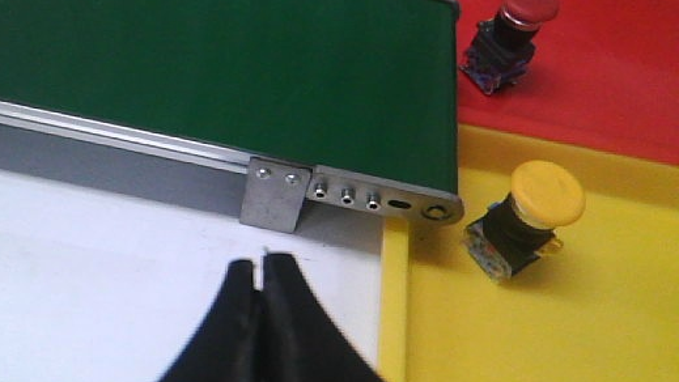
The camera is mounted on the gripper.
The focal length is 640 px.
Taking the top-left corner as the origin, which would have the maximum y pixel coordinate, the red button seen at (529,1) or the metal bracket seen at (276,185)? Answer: The metal bracket.
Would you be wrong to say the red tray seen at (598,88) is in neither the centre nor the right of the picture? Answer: Yes.
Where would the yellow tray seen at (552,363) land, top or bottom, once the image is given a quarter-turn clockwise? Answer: Bottom.
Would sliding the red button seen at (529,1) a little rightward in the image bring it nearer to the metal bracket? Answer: No.
